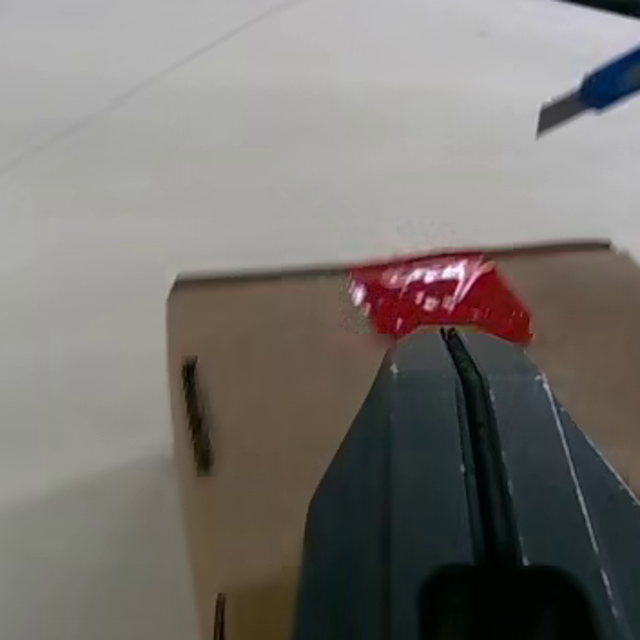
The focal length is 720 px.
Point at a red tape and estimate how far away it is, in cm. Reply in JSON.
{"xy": [434, 296], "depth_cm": 19.1}
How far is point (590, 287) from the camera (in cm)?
20.6
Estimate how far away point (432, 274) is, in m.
0.198
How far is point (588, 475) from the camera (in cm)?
6.5
